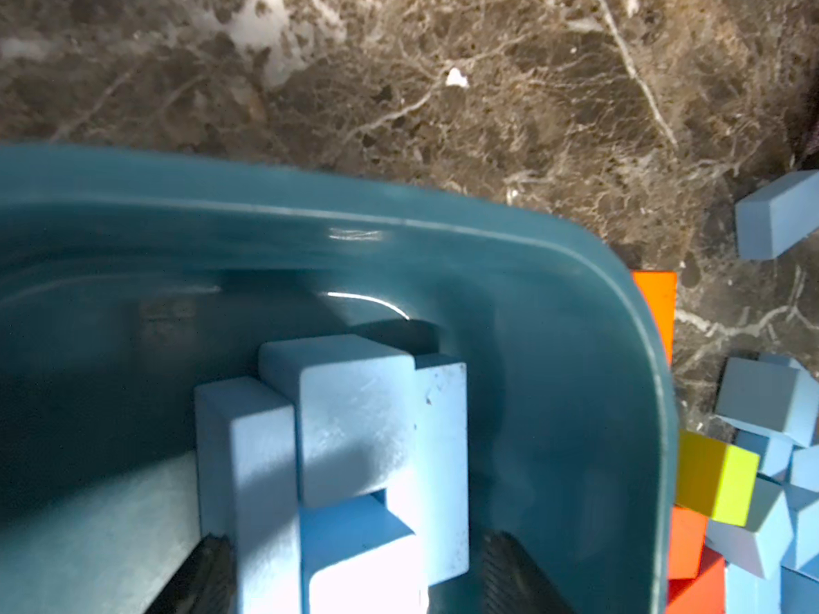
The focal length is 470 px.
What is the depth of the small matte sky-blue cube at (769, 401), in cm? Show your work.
Physical span ≈ 3.3 cm
Endpoints: (760, 434), (780, 364)
Span in pixels = √((780 - 760)² + (434 - 364)²) = 73 px
Depth = focal length × physical span / span in pixels = 470 × 3.3 / 73 = 21.2 cm
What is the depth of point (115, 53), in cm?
10.7
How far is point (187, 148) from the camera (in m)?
0.116
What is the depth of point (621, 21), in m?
0.190
